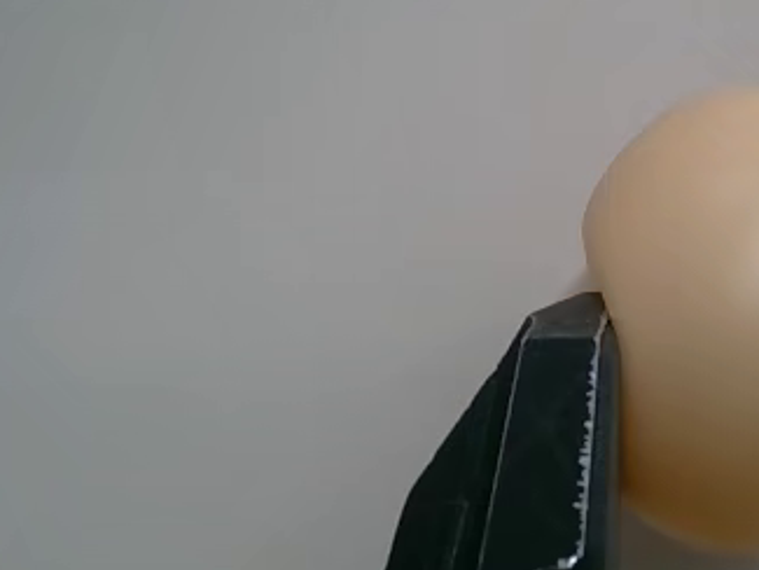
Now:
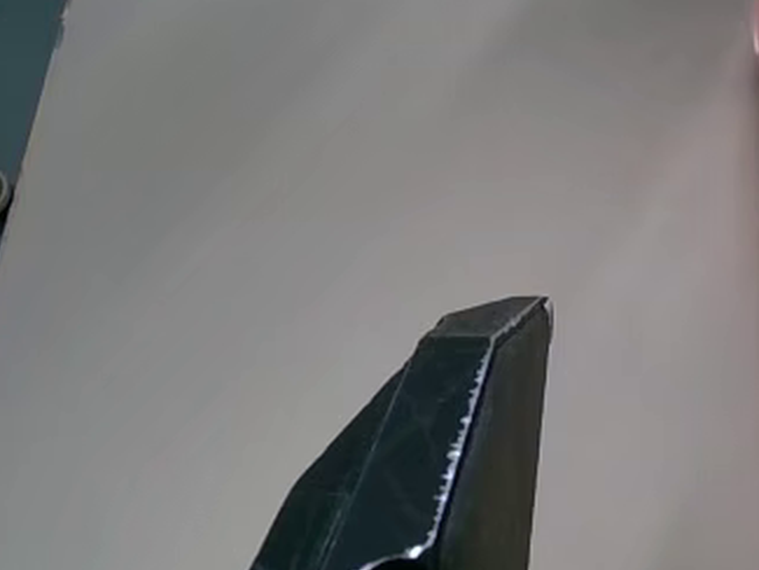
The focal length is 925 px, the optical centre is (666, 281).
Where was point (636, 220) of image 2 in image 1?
out of view
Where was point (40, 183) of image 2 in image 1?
out of view
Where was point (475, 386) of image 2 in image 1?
on the gripper
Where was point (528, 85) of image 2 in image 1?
out of view
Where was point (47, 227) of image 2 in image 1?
out of view
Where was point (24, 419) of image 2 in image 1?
out of view
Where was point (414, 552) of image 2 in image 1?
on the gripper
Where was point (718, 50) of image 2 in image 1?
out of view
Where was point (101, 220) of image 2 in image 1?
out of view
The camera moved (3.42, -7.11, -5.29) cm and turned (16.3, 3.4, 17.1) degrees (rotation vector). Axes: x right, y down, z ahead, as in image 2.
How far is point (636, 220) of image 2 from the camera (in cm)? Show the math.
Same point in image 1: out of view, so can't triangulate
Depth by eye ≈ 25.3 cm
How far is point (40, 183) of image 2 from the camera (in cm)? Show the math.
Same point in image 1: out of view, so can't triangulate
Depth by eye ≈ 23.6 cm
